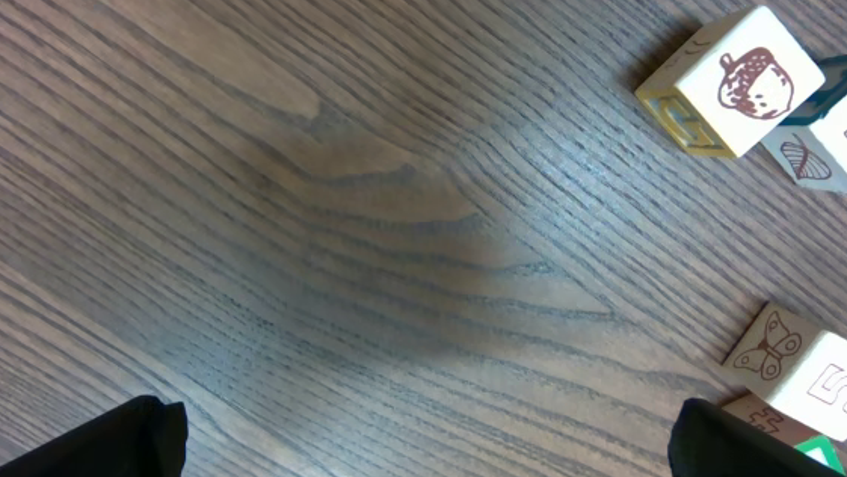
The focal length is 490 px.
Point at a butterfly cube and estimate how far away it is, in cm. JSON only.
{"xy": [811, 373], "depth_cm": 15.8}
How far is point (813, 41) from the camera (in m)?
0.163
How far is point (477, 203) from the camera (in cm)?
17.9
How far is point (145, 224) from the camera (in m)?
0.183
